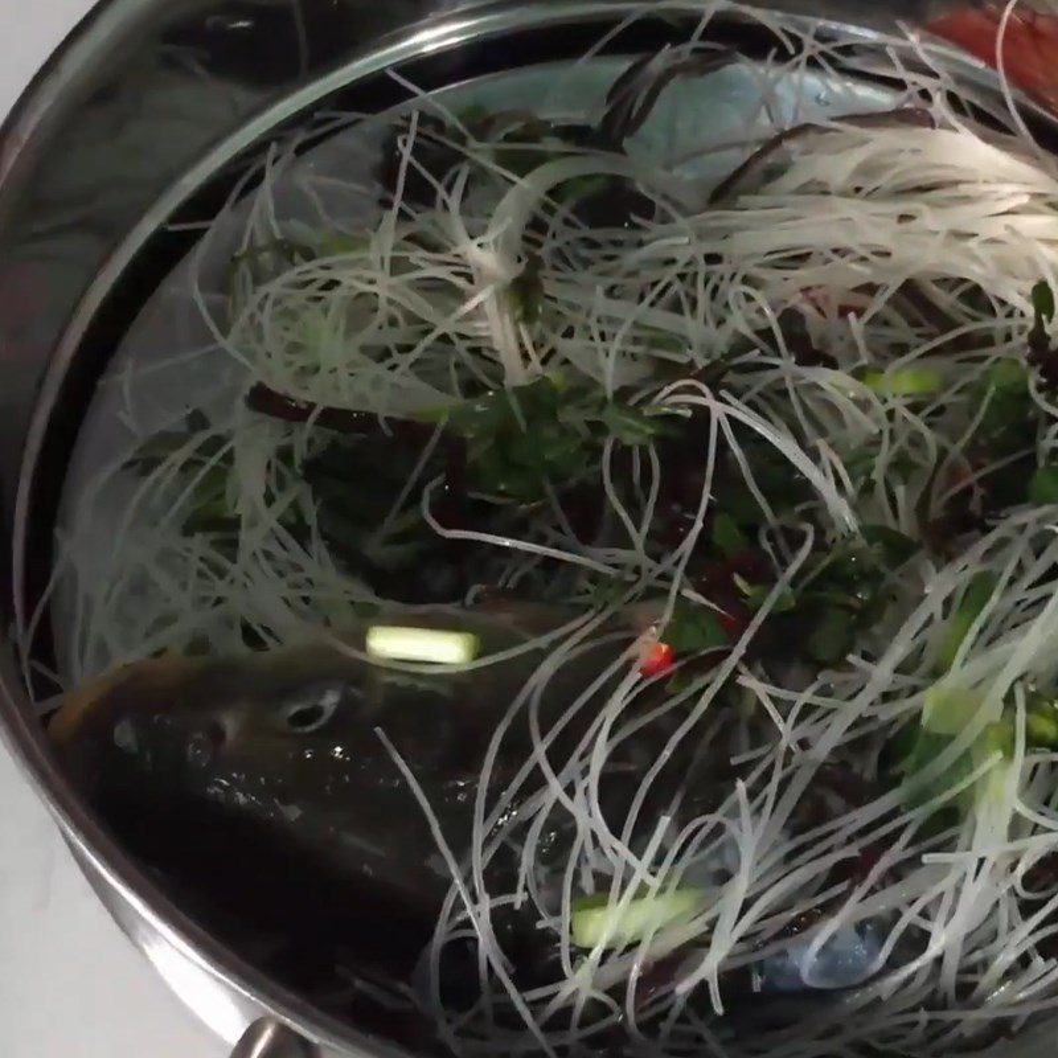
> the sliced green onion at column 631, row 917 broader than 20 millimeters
no
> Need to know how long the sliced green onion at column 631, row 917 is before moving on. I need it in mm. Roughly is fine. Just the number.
27
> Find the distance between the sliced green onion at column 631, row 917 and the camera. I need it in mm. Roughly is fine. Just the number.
383
